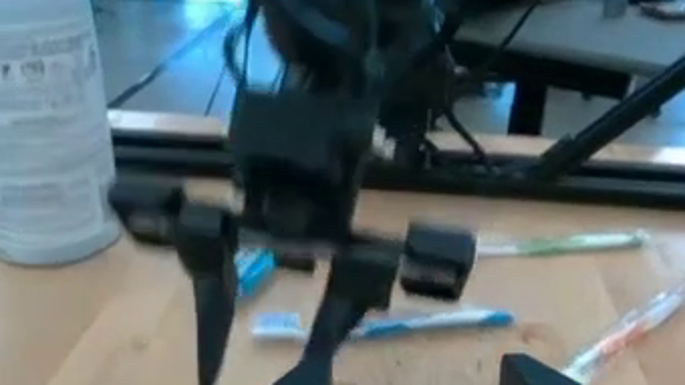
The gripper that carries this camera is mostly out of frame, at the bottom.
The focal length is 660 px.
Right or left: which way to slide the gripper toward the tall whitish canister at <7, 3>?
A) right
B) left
B) left
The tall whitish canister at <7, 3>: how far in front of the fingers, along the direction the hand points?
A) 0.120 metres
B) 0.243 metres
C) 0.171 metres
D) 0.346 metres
D) 0.346 metres
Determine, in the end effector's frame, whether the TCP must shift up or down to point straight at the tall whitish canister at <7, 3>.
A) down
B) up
B) up
